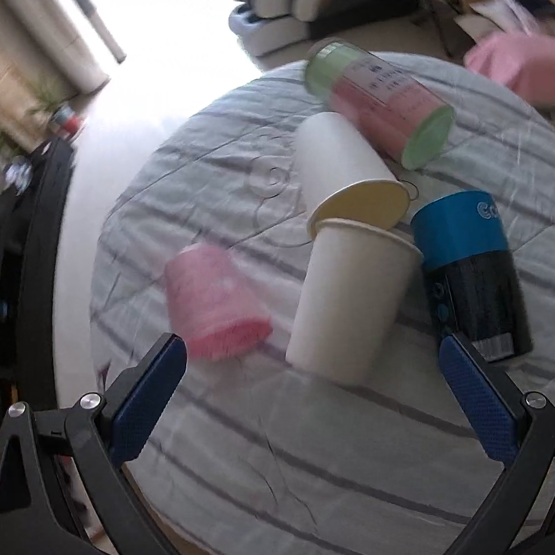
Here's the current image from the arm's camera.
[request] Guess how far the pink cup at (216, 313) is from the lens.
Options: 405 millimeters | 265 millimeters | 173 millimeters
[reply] 173 millimeters
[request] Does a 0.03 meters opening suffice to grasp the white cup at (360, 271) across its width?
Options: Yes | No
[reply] No
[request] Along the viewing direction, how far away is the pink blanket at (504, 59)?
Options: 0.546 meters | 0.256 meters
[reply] 0.546 meters
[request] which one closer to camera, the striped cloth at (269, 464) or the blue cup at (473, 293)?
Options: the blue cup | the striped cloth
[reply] the blue cup
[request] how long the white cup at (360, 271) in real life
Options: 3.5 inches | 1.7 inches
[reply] 3.5 inches
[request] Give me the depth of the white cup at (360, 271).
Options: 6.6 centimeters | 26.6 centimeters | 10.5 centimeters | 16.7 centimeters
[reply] 16.7 centimeters
